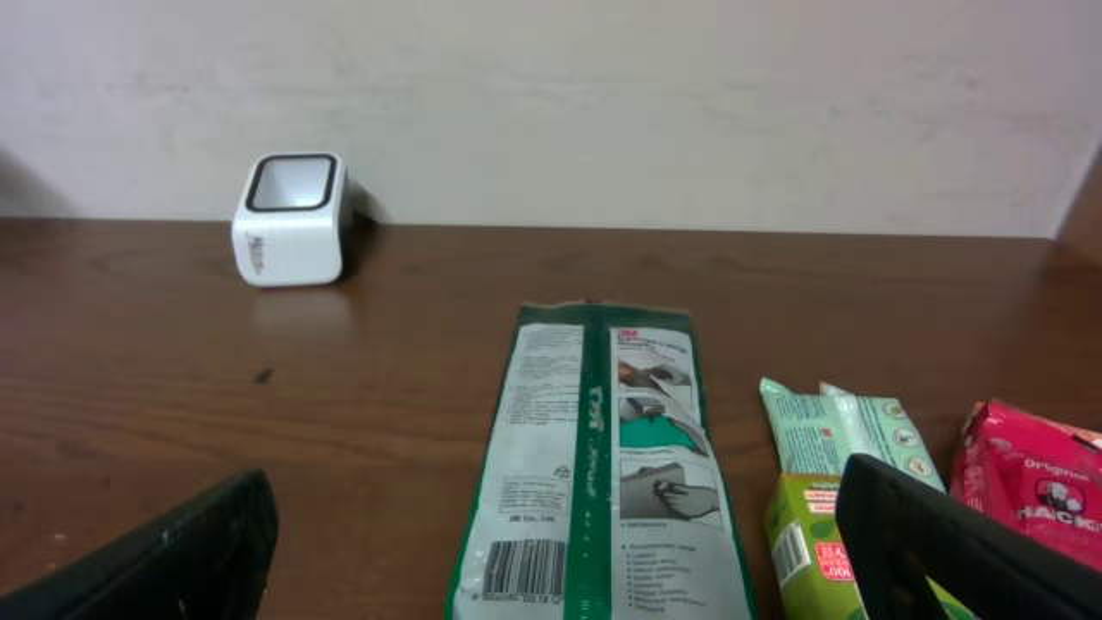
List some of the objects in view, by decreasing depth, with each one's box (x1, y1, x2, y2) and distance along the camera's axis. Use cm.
- white square device: [231, 153, 351, 288], 47.2 cm
- light green packet: [759, 379, 973, 620], 31.4 cm
- green and white package: [759, 379, 945, 493], 31.4 cm
- green and white package: [446, 303, 756, 620], 28.4 cm
- red snack package: [950, 401, 1102, 570], 27.3 cm
- green and yellow box: [765, 474, 975, 620], 22.4 cm

